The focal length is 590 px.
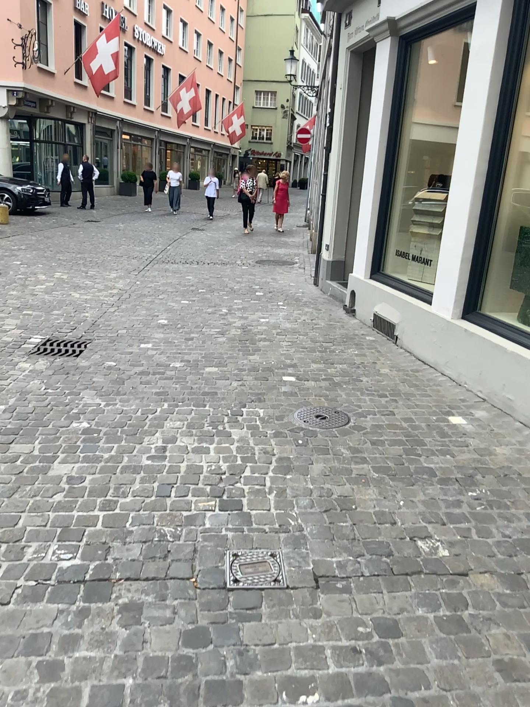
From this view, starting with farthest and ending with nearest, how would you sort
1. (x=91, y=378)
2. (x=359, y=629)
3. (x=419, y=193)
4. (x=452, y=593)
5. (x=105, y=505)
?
(x=419, y=193) → (x=91, y=378) → (x=105, y=505) → (x=452, y=593) → (x=359, y=629)

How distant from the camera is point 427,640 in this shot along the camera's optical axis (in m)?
1.78

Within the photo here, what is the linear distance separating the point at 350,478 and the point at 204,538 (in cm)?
83

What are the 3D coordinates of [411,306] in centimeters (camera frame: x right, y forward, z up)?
(120, 479, 32)

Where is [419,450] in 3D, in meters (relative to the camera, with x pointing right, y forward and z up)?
(0.82, 3.11, -0.55)

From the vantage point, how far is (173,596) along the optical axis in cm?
194

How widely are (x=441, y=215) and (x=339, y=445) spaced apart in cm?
219

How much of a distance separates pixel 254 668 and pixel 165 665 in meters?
0.25

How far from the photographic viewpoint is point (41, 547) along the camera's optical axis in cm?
217

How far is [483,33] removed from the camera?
377 cm

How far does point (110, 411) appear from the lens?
3.45 m

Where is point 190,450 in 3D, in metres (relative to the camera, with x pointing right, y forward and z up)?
(-0.38, 3.00, -0.53)

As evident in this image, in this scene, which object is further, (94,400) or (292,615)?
(94,400)

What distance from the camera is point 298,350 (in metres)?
4.84

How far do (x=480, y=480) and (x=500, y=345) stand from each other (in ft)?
4.21

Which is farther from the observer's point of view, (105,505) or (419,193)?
(419,193)

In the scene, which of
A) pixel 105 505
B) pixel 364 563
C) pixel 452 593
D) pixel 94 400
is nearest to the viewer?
pixel 452 593

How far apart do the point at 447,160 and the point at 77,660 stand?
13.1ft

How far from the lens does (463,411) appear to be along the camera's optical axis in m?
3.69

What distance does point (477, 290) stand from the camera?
4.33 metres

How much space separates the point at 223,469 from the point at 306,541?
668 mm

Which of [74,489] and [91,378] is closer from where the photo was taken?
[74,489]

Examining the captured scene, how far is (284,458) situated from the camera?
295 cm
